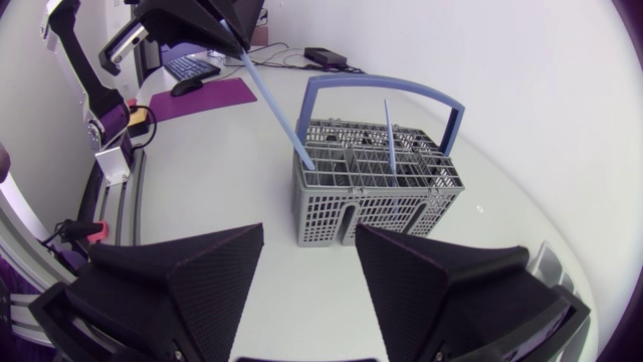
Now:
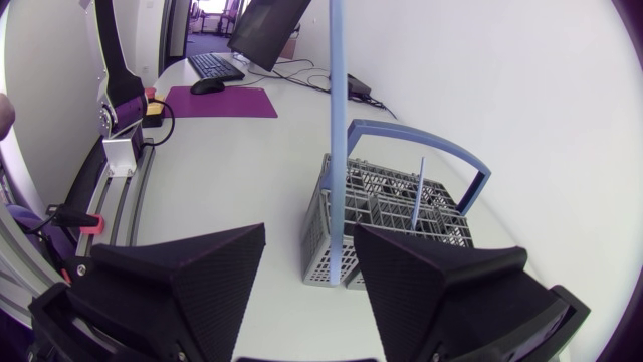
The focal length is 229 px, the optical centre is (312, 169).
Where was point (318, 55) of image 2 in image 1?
[291, 36]
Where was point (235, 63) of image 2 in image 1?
[210, 60]
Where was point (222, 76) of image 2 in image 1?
[199, 75]
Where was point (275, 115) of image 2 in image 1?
[254, 99]
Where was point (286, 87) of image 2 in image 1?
[263, 72]
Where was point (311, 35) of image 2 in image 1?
[281, 18]
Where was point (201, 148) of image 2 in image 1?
[188, 143]
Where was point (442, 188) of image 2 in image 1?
[422, 133]
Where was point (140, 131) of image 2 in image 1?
[127, 138]
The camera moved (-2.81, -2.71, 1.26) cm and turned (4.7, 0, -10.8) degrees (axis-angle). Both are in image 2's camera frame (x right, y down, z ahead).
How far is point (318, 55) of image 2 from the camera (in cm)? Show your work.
Same point in image 1: (291, 36)
Lens distortion: too large to triangulate
Estimated depth ≈ 162.5 cm
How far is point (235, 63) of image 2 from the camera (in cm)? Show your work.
Same point in image 1: (210, 60)
Lens distortion: too large to triangulate
Estimated depth ≈ 104.6 cm
